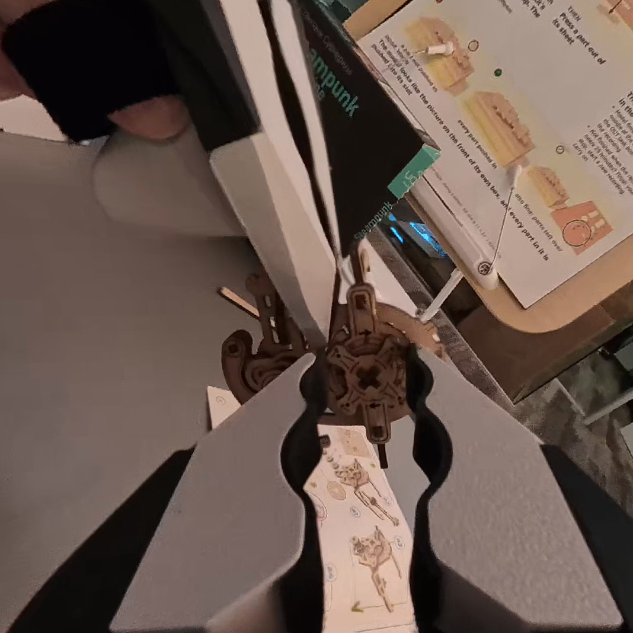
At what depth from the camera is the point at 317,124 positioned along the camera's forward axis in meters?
0.17

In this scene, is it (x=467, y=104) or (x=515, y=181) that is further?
(x=467, y=104)

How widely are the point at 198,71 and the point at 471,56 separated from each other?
1.311 ft

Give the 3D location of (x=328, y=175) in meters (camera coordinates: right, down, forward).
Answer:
(0.006, -0.044, 0.166)

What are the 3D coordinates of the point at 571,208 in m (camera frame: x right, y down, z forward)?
(0.215, -0.088, 0.392)

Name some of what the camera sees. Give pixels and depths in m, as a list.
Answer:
- instruction board (605, 70): 0.398 m
- black box (352, 112): 0.382 m
- hub (364, 377): 0.151 m

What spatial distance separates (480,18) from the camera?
440mm

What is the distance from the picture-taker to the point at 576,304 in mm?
382

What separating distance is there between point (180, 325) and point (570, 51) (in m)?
0.38

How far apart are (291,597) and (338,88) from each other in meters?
0.38

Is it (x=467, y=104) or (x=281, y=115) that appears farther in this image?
(x=467, y=104)

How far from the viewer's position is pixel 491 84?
42.9 centimetres

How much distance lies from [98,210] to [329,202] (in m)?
0.25

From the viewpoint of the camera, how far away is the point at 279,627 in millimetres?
66

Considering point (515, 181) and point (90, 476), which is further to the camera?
point (515, 181)

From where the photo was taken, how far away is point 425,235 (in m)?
3.28

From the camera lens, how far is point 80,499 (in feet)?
0.72

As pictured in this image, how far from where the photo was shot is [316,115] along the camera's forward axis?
0.548ft
